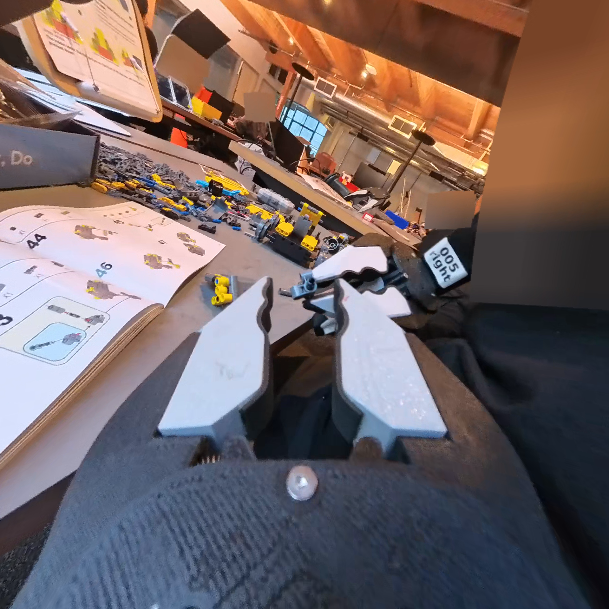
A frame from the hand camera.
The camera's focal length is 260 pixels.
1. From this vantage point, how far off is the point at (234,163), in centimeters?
about 316.8 centimetres
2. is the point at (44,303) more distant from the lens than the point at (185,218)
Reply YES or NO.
NO
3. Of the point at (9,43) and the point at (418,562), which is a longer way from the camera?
the point at (9,43)
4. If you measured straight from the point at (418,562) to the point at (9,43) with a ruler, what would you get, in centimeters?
about 110.7 centimetres
